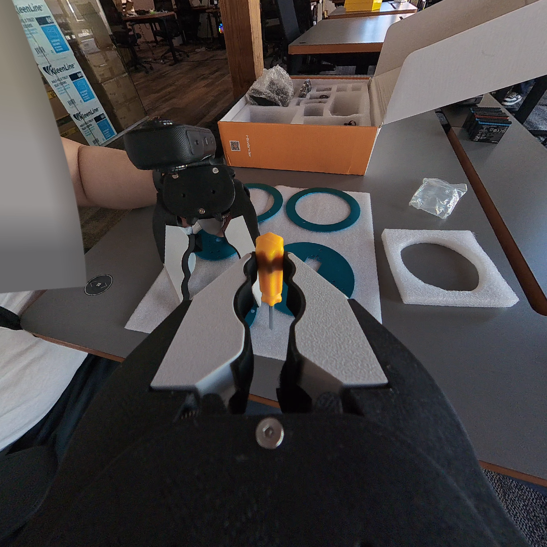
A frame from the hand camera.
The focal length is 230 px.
Tell me whether the spot at (505, 232) is closer to the camera than the spot at (316, 27).
Yes.
Tell me whether the spot at (38, 437) is closer to the camera than the spot at (445, 162).
Yes.
Tell me whether the spot at (326, 110) is closer to the camera than the spot at (86, 443).
No.
What distance is the spot at (131, 299) from the camera at? [centimeters] No need to be exact. Tell me briefly.
Depth: 29 centimeters.
How distant is the spot at (86, 443) from the spot at (326, 110)? [centimeters] No need to be exact. Tell me briefly.
Roughly 60 centimeters.
Estimate the real-world distance between the spot at (505, 232) and the spot at (316, 27). [centimeters] No need to be exact. Tell me briefly.
202 centimeters
